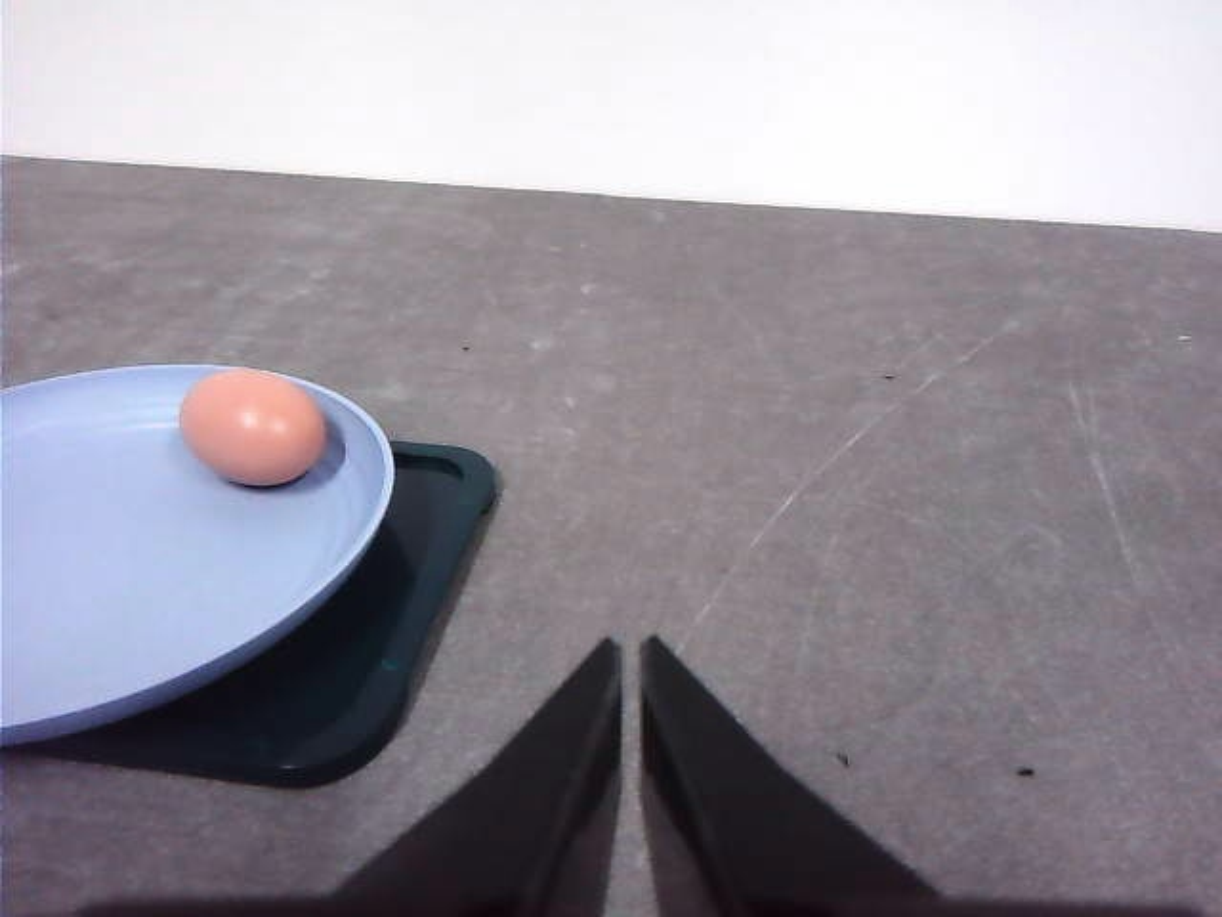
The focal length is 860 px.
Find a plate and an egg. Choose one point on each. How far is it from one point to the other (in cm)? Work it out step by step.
Plate: pixel (134, 575), depth: about 29.7 cm
Egg: pixel (254, 426), depth: about 31.8 cm
Gap in the image plane: about 6.1 cm
Depth gap = 31.8 - 29.7 = 2.1 cm
Distance = sqrt(gap in the image plane^2 + depth gap^2) = sqrt(6.1^2 + 2.1^2) = 6.5 cm
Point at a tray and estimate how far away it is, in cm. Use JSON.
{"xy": [411, 575], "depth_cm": 30.6}
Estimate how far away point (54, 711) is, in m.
0.218
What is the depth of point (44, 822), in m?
0.225
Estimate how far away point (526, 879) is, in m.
0.067
